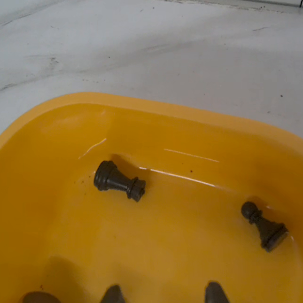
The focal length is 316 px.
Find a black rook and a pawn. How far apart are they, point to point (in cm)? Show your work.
Black rook: at (118, 180), depth ≈ 18.0 cm
Pawn: at (264, 225), depth ≈ 16.3 cm
Gap across the image ≈ 8.0 cm
Depth gap = 18.0 - 16.3 = 1.7 cm
Straight-line distance = √(gap across the image² + depth gap²) = √(8.0² + 1.7²) = 8.2 cm
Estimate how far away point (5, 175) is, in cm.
15.1
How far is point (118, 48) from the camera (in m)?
0.234
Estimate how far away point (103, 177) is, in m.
0.180
